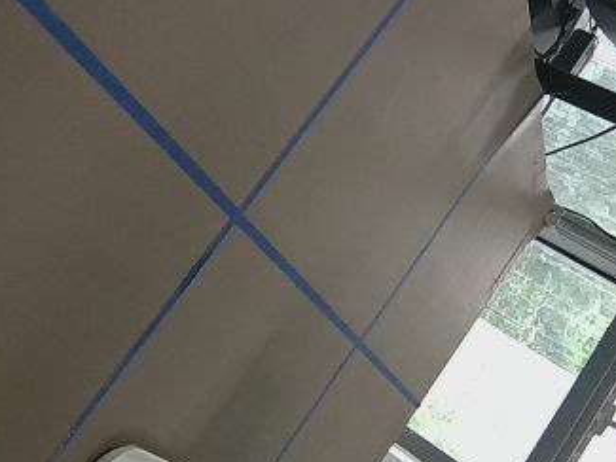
Operator: How much distance separates the camera from the spot at [65, 334], in inches? Just the number.
Robot: 23.9
Operator: Find the depth of the spot at [349, 461]. Answer in inches. Just the number.
Robot: 48.8
Operator: Who is nearer to the camera, the spot at [54, 211] or the spot at [459, 201]?
Robot: spot at [54, 211]
Operator: The spot at [65, 334] from the spot at [459, 201], distance, in inches? Just the number.
Robot: 23.5
